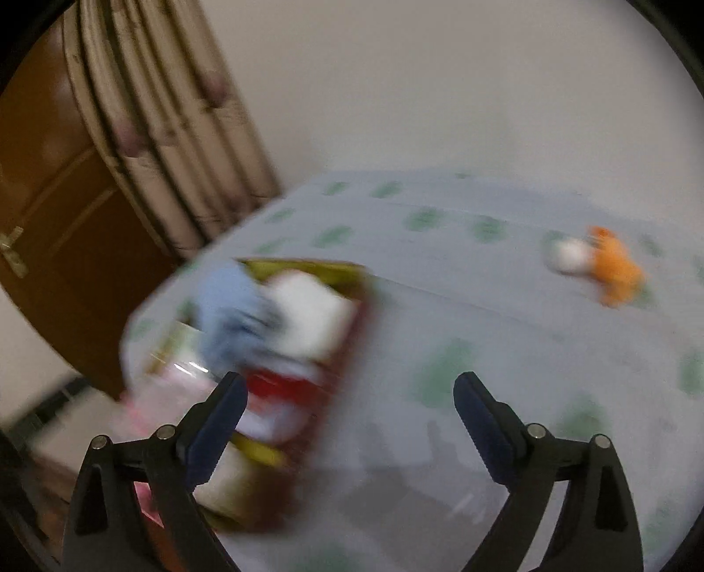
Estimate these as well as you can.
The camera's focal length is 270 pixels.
Which sits further from the lens, the blue towel at pixel (233, 308) or the spot at (225, 247)?
=> spot at (225, 247)
Which sits further from the lens, the tray at pixel (352, 334) or the spot at (248, 218)?
=> spot at (248, 218)
Which sits further from the lens, the spot at (458, 253) or the spot at (254, 426)?
=> spot at (458, 253)
Which sits further from the lens, the spot at (335, 437) or the spot at (158, 264)?
=> spot at (158, 264)
camera to the spot at (222, 352) distance pls
Measure in centimeters. Leave out the unit.
=> 18.0
